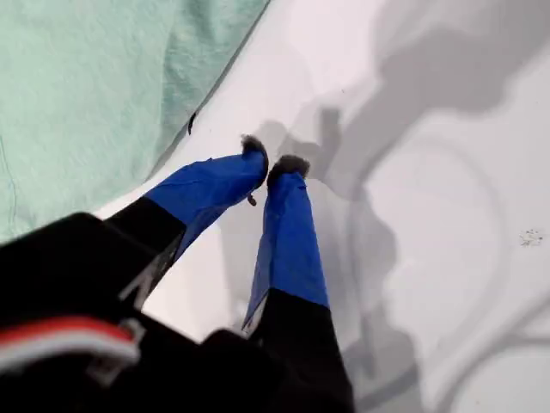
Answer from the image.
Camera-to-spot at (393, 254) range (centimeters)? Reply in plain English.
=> It's 18.0 cm away.
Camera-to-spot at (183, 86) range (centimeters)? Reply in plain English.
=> It's 18.4 cm away.
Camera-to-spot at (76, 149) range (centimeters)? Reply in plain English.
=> It's 23.9 cm away.
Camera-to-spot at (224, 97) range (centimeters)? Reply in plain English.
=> It's 19.8 cm away.
